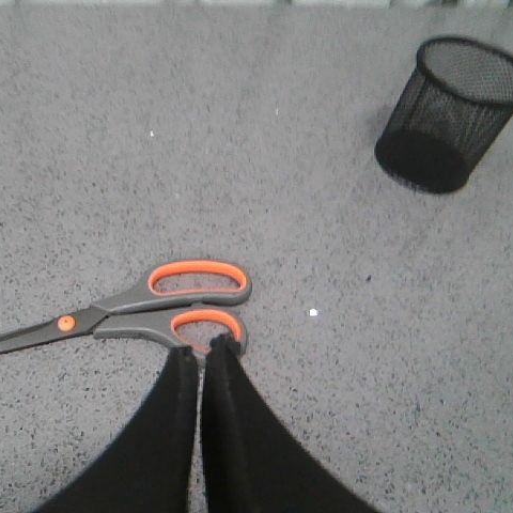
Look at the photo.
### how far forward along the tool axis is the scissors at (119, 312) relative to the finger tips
19.5 centimeters

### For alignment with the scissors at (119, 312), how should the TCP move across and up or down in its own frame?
left: 5.0 centimeters, then down: 8.9 centimeters

